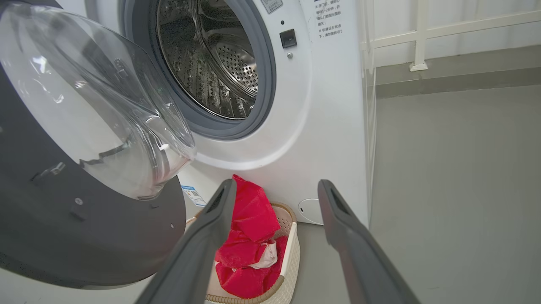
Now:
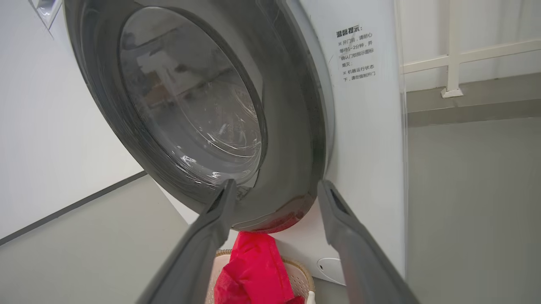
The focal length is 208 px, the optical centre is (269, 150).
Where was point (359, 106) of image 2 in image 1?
[331, 59]
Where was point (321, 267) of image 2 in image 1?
[301, 209]
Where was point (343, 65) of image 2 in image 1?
[318, 24]
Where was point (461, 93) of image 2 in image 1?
[426, 67]
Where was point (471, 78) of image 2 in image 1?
[437, 54]
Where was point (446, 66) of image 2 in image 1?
[414, 41]
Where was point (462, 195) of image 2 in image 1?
[420, 152]
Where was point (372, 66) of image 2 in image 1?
[339, 25]
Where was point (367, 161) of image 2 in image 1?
[337, 106]
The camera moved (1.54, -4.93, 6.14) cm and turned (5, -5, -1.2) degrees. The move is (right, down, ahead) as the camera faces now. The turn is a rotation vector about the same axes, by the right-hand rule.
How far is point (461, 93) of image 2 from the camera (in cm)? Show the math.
Same point in image 1: (426, 67)
Lens distortion: too large to triangulate
Depth ≈ 79.4 cm
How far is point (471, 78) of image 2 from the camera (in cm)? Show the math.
Same point in image 1: (437, 54)
Lens distortion: too large to triangulate
Depth ≈ 85.4 cm
